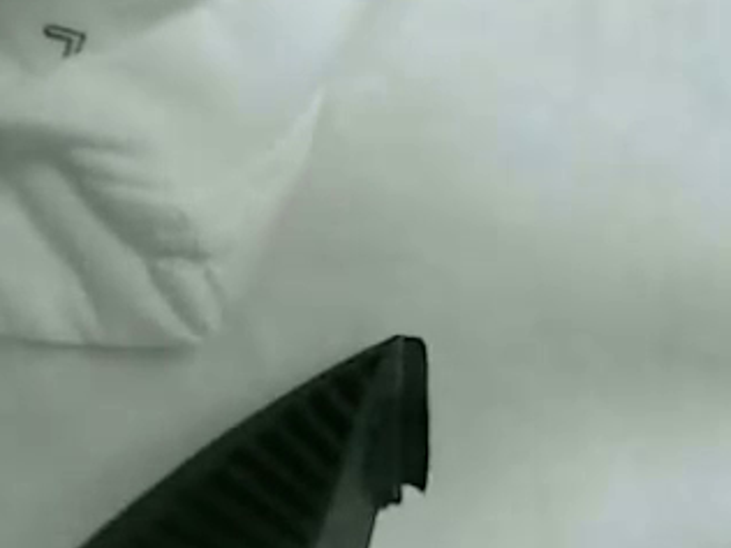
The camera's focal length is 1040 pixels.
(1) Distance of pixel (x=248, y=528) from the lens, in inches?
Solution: About 3.8 inches from the camera.
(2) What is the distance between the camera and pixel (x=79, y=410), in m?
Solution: Roughly 0.133 meters from the viewpoint.
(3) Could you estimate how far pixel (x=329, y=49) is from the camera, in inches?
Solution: I'd estimate 4.8 inches.
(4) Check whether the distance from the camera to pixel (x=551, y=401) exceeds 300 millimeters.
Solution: No.
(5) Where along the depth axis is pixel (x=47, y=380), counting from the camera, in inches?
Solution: 5.2 inches, roughly.
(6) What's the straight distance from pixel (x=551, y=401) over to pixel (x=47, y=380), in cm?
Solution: They're about 6.1 centimeters apart.
